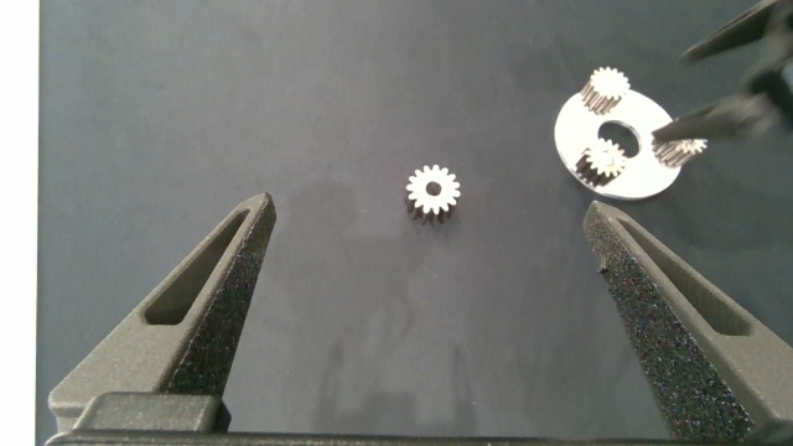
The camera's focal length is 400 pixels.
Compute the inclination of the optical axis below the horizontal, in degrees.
69°.
